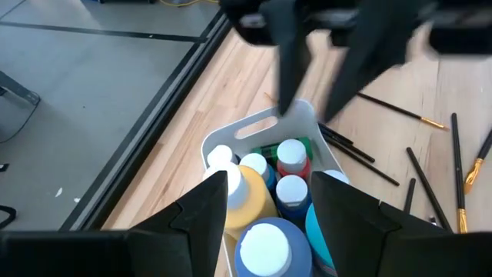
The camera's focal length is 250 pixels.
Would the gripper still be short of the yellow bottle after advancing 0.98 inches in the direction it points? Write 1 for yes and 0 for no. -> 1
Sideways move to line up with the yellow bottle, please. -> 0.3 inches to the left
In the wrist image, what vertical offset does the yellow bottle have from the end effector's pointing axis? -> 1.8 inches down
